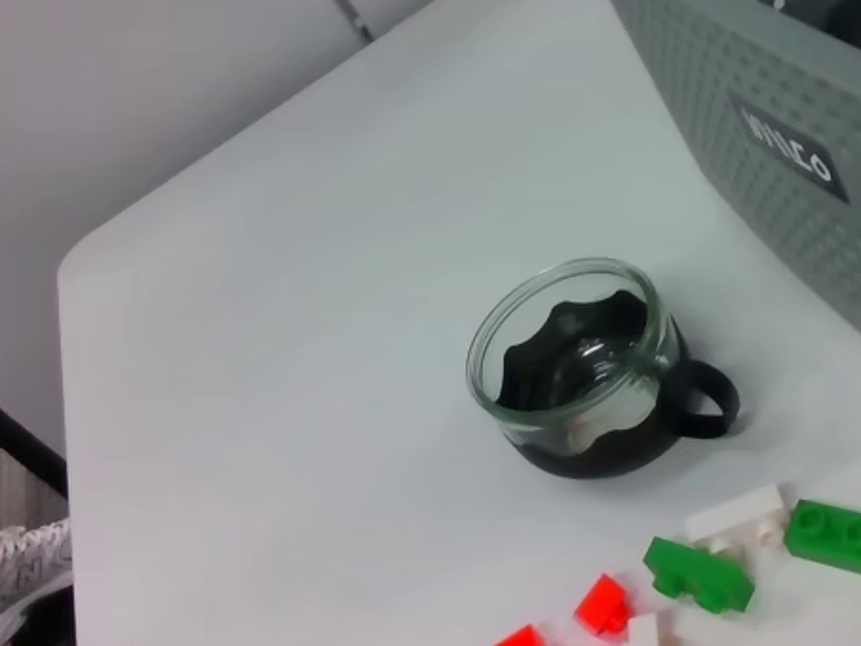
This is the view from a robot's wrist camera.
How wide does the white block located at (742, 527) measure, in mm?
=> The white block located at (742, 527): about 17 mm.
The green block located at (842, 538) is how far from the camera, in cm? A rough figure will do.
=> Maybe 34 cm.
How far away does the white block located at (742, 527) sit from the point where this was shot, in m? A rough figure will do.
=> The depth is 0.36 m.
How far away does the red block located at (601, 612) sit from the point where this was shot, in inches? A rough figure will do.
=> 14 in, roughly.
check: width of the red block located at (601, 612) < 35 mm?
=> Yep.
